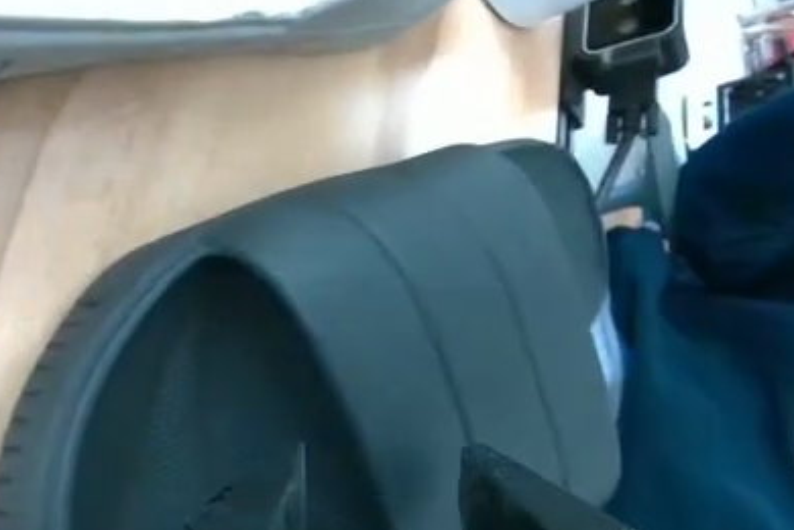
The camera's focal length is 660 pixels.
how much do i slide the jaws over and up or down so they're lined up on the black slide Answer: Left by 0.8 centimeters; up by 2.1 centimeters
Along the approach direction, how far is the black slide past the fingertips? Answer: Approx. 1.6 centimeters
